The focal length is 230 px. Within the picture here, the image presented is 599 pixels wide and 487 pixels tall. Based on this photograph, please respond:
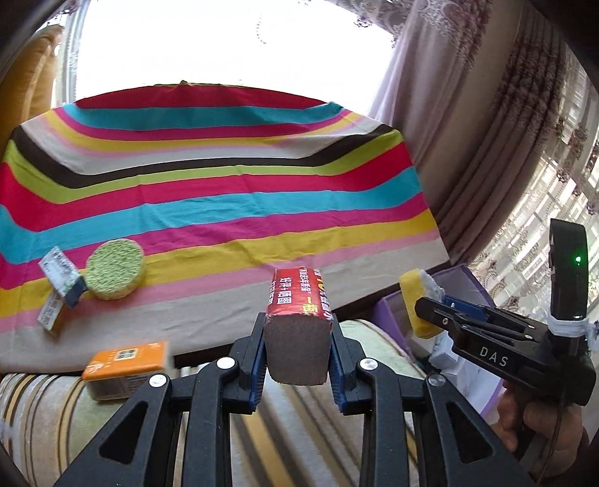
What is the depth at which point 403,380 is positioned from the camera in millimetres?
69

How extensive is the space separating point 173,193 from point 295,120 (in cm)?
45.4

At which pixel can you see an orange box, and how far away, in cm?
[125, 365], 11.9 cm

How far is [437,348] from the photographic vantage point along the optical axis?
0.308m

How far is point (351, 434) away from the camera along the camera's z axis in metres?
0.113

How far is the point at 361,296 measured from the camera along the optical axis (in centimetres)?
28.3

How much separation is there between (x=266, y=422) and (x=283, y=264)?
0.623ft

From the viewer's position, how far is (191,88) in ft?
1.422

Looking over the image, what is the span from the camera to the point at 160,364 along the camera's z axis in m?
0.130

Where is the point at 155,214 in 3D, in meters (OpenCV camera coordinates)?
(-0.197, -0.063, 0.280)

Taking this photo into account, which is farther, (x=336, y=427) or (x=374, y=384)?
(x=336, y=427)

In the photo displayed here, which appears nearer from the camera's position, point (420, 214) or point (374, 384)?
point (374, 384)

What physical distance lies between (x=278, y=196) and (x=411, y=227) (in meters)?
0.291

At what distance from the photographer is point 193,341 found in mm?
190

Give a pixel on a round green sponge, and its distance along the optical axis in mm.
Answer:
(114,270), 192 mm

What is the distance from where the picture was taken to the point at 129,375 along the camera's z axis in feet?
0.377

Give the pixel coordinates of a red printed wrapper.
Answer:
(300,296)

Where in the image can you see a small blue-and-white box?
(62, 275)

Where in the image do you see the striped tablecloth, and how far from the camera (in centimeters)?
(225, 210), 32.5 centimeters

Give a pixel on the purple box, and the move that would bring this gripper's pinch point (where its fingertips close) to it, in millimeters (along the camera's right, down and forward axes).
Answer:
[461, 285], offset (372, 23, 289)

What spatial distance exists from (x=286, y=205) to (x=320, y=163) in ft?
0.753

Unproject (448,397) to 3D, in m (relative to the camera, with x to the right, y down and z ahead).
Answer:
(0.050, 0.045, 0.052)

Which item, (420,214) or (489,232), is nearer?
(420,214)
